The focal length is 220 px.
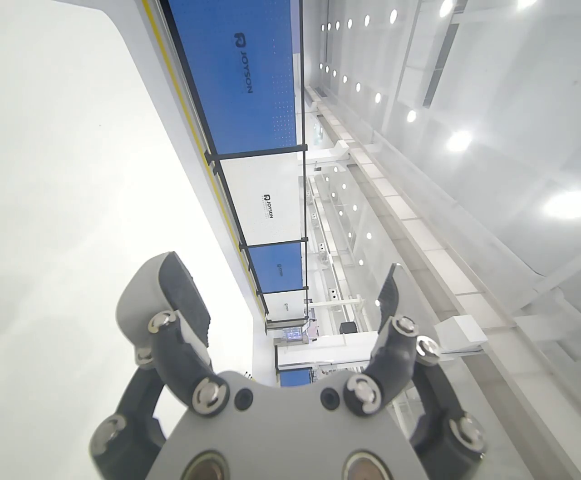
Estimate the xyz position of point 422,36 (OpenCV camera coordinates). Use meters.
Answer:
(2.597, -4.148, 3.740)

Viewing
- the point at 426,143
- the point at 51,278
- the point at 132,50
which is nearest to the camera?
the point at 51,278

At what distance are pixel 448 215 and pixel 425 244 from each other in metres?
0.63

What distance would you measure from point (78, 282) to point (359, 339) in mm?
4745

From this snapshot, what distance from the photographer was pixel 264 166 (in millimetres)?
2131

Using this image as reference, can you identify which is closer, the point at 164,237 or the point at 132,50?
the point at 164,237

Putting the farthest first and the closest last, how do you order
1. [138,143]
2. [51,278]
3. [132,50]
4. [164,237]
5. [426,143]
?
[426,143] > [132,50] > [164,237] > [138,143] > [51,278]

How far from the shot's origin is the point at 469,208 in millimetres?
3367

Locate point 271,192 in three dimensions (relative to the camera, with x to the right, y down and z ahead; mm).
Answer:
(-171, -689, 2362)

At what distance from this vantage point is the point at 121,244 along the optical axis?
0.851ft

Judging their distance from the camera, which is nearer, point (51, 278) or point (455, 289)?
point (51, 278)

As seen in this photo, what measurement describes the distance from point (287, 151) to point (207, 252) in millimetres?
1800

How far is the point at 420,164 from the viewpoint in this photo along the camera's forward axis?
13.992 ft

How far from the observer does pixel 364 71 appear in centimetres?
548.1

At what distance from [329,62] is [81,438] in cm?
975.4

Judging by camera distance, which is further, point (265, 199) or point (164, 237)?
point (265, 199)

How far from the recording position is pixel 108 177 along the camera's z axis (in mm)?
248

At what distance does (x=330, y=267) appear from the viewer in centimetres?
644.2

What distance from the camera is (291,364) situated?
4.12m

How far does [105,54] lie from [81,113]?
11.1 centimetres

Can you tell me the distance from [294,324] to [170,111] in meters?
4.57

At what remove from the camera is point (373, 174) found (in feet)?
17.11

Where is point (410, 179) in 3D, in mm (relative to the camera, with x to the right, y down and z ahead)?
(2713, -1611, 4496)
